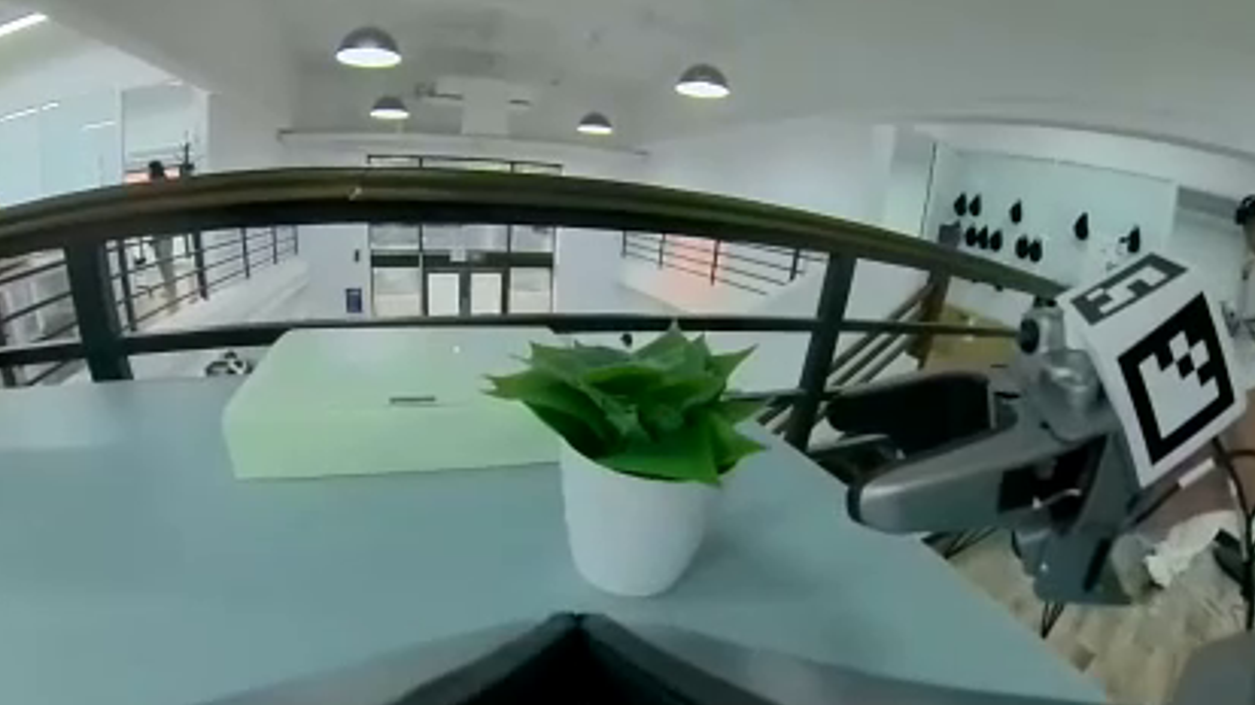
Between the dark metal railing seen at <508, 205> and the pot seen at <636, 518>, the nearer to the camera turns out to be the pot.
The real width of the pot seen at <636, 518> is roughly 8 centimetres.
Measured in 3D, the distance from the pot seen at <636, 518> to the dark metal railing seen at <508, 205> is 54 centimetres.
